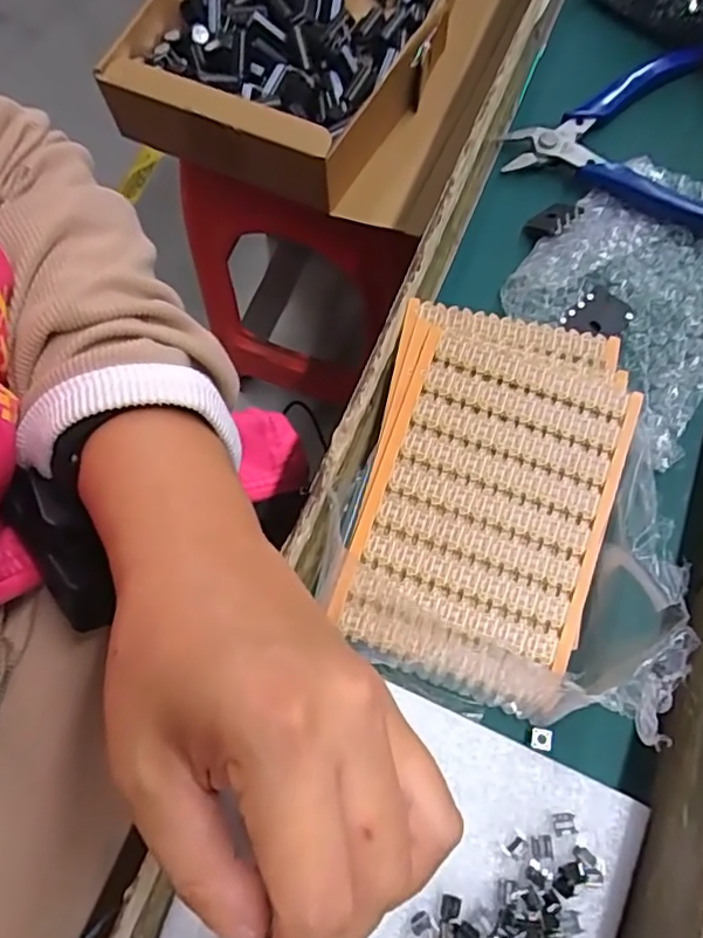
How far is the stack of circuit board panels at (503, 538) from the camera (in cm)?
24.5
